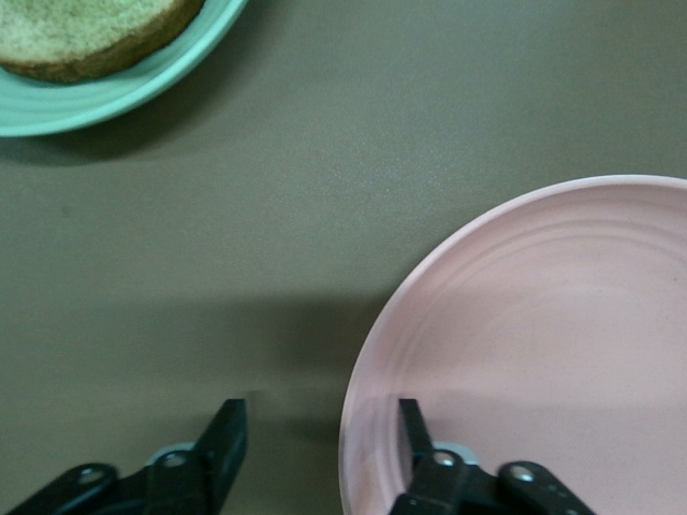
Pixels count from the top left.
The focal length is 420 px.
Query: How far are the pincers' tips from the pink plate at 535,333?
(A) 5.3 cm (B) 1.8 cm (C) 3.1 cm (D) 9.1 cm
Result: D
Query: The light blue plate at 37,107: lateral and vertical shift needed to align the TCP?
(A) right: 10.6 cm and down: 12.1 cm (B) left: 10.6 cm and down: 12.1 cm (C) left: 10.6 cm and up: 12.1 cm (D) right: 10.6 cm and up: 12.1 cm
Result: C
